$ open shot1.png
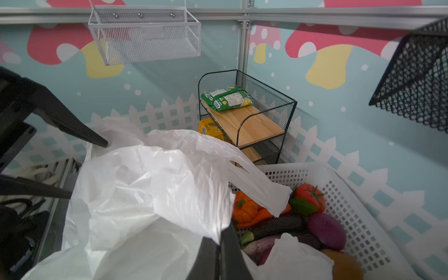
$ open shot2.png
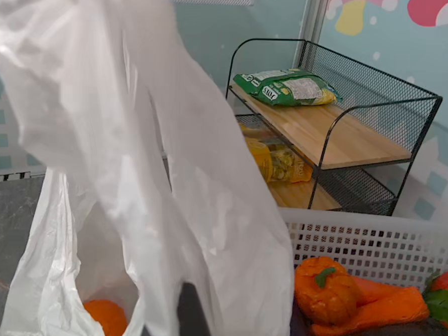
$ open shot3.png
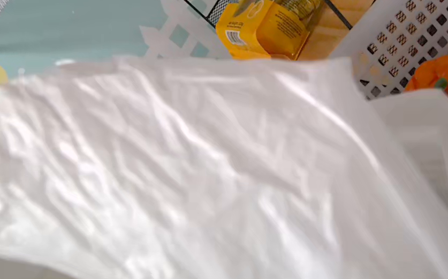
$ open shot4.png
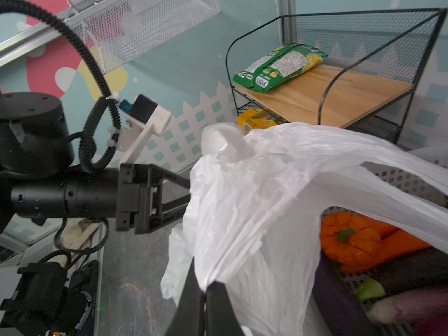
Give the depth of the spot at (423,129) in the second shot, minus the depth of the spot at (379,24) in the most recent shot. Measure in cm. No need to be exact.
11 centimetres
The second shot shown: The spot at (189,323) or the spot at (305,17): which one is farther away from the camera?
The spot at (305,17)
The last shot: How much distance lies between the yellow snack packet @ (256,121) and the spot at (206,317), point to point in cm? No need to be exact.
About 46 centimetres
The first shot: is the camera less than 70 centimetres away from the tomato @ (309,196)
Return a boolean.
True
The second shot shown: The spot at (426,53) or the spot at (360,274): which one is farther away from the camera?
The spot at (426,53)
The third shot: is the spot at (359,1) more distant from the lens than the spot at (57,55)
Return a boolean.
False
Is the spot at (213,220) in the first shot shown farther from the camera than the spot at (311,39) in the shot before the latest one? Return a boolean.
False
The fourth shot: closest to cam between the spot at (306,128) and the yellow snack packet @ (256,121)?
The spot at (306,128)
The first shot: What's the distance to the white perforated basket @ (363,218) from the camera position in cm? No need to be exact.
About 32 centimetres
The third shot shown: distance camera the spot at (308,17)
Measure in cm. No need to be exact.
About 45 centimetres
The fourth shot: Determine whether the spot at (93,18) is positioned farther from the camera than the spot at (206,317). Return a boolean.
True
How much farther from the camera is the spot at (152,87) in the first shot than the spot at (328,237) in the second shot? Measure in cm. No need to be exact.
11 centimetres
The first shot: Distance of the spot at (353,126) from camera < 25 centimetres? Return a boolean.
False
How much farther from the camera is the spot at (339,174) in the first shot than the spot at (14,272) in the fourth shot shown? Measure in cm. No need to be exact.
16 centimetres
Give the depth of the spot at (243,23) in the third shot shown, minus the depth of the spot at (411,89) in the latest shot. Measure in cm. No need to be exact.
18 centimetres
